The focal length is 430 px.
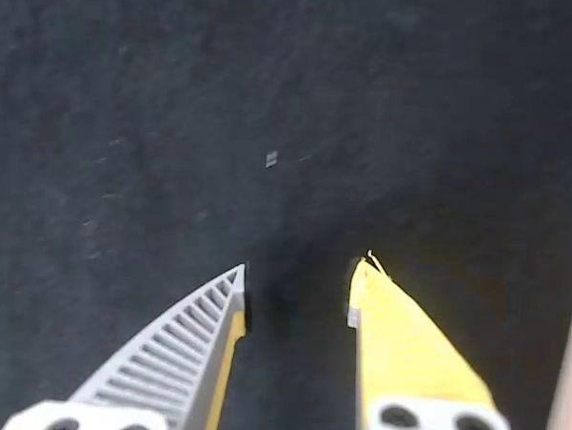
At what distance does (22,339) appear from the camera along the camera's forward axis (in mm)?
138

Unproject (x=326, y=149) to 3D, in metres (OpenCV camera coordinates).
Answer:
(0.012, -0.020, 0.132)

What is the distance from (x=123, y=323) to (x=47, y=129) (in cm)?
6.5

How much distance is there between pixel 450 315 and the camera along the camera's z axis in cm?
13.4

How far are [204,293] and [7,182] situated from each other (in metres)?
0.077

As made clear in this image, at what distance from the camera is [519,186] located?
131mm

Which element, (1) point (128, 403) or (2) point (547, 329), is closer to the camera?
(1) point (128, 403)

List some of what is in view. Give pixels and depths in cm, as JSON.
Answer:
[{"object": "black cloth counter", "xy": [265, 104], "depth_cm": 13.2}]

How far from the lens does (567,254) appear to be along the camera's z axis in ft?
0.433

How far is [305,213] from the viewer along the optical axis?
0.133 metres

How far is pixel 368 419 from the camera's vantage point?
7.2 centimetres

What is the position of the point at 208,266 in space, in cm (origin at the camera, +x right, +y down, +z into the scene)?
(-2.4, 1.6, 13.5)

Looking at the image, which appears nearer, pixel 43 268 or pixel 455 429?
pixel 455 429

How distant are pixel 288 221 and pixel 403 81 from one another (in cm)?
5.4

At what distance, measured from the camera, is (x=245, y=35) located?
0.131 meters

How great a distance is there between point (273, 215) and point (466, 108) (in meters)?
0.066

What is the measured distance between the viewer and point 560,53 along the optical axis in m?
0.131
